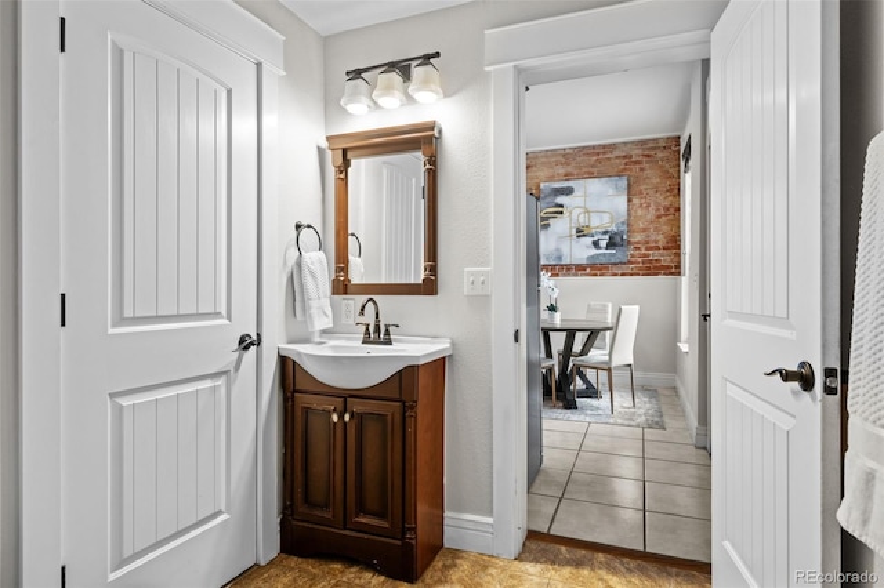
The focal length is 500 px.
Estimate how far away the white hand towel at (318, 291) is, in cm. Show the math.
Edges: (311, 251), (320, 331)
Physical size ≈ 37.0 cm
Apparent size = √((320 - 311)² + (331 - 251)²) = 81 px
Distance from the camera = focal length × physical size / apparent size = 500 × 37.0 / 81 = 228.4 cm
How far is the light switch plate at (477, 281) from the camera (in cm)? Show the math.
Edges: (477, 267), (477, 295)
Physical size ≈ 12.0 cm
Apparent size = 295 - 267 = 28 px
Distance from the camera = focal length × physical size / apparent size = 500 × 12.0 / 28 = 214.3 cm
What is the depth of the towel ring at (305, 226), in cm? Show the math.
Edges: (301, 221), (301, 253)
Physical size ≈ 14.6 cm
Apparent size = 253 - 221 = 32 px
Distance from the camera = focal length × physical size / apparent size = 500 × 14.6 / 32 = 228.1 cm
